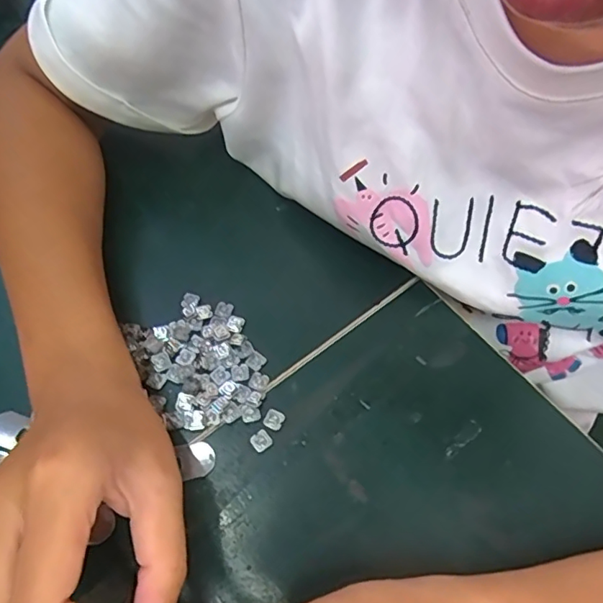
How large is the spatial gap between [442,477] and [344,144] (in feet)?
0.603

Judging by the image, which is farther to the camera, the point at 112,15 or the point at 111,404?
the point at 112,15

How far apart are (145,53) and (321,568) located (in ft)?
0.954

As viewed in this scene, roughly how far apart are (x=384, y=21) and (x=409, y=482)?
226 mm

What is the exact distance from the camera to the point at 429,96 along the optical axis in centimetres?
24.6

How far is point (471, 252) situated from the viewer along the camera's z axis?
301mm

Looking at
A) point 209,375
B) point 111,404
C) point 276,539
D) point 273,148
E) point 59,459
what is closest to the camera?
point 59,459

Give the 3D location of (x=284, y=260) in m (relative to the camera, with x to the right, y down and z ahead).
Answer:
(-0.012, -0.028, 0.363)

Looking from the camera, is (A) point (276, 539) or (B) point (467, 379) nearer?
(A) point (276, 539)

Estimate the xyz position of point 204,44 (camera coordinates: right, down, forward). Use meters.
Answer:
(-0.053, -0.142, 0.292)

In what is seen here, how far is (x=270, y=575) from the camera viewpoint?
0.843 feet

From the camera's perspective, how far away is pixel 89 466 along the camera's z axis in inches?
7.30

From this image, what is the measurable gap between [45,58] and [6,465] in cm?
23.3

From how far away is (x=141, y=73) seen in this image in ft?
1.031

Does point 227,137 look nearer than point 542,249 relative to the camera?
No

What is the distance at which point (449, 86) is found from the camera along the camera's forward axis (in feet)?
0.784

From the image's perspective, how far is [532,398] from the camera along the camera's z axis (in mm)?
298

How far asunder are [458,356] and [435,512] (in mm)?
89

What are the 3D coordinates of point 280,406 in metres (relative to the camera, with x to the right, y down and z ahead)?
(-0.012, 0.059, 0.300)

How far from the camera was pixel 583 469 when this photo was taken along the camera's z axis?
277 millimetres

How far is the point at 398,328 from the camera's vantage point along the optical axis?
12.72 inches

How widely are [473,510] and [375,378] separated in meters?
0.085

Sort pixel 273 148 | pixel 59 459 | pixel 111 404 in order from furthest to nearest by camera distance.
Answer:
pixel 273 148 > pixel 111 404 > pixel 59 459
